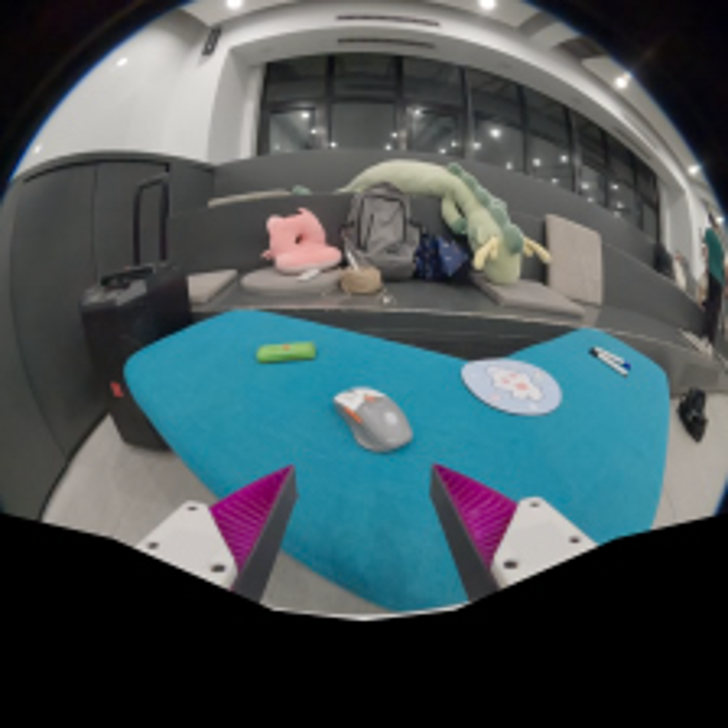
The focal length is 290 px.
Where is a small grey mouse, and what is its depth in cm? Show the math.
Position in the image: (375, 420)
Edges: (354, 430), (396, 404)
Span in pixels = √((396 - 354)² + (430 - 404)²) = 49 px
Real span ≈ 6.1 cm
Depth = focal length × real span / span in pixels = 290 × 6.1 / 49 = 36.1 cm
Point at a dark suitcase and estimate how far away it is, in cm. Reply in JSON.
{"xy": [131, 310], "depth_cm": 52.9}
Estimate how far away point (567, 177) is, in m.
2.07
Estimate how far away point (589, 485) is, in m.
0.25
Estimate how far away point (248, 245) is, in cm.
125.7
